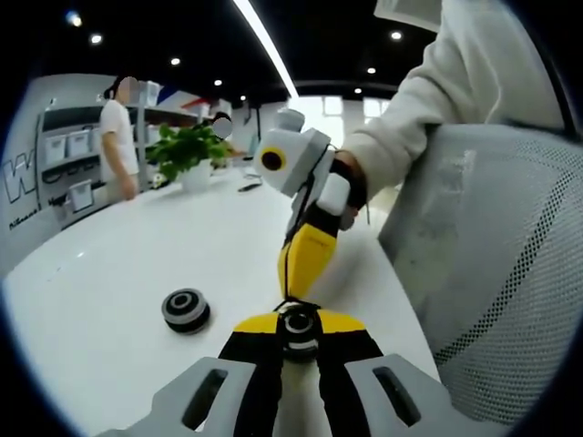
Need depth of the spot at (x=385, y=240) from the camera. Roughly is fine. 28 centimeters
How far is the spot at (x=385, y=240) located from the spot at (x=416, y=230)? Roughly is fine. 6 centimeters
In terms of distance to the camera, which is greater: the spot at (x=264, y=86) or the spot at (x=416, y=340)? the spot at (x=264, y=86)
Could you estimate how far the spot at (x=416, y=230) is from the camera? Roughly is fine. 22 centimeters
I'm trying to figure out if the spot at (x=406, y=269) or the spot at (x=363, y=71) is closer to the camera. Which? the spot at (x=406, y=269)
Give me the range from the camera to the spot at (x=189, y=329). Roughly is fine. 12 centimeters
